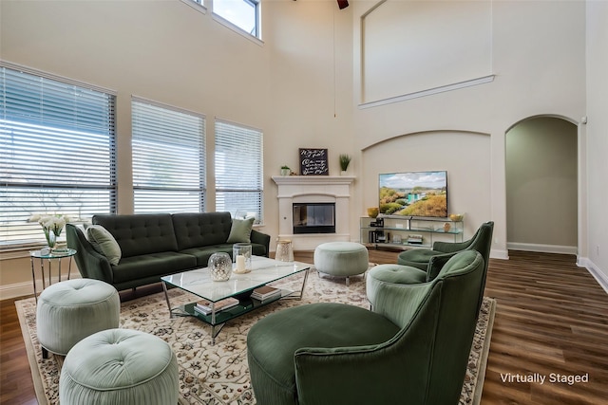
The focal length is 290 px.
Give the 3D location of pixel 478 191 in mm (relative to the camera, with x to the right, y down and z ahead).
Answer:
(3262, -213, 5363)

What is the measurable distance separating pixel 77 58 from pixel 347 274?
4359 millimetres

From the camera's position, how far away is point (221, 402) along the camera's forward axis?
5.24 ft

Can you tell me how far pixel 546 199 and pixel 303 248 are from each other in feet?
16.5

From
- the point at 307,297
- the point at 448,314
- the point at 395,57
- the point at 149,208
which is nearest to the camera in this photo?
the point at 448,314

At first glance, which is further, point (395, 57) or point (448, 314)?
point (395, 57)

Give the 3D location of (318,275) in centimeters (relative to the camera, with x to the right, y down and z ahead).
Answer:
(21, 103, 405)

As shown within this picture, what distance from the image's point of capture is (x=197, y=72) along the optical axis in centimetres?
490

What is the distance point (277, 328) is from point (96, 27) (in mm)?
4547

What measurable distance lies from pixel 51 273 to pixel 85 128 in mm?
1858

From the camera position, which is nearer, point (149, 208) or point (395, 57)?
point (149, 208)

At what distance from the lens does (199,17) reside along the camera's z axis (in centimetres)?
495

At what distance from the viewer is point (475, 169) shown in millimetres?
5398

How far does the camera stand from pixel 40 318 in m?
1.96

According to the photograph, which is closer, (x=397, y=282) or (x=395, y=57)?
(x=397, y=282)

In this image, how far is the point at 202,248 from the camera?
4082mm

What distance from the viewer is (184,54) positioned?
186 inches

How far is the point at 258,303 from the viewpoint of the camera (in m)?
2.72

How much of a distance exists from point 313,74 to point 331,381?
6.53 metres

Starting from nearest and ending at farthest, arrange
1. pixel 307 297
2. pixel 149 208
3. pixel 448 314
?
pixel 448 314
pixel 307 297
pixel 149 208

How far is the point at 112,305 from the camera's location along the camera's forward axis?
2.09 meters

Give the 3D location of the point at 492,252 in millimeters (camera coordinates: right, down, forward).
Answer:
(3390, 905, 5152)

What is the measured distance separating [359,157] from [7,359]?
238 inches
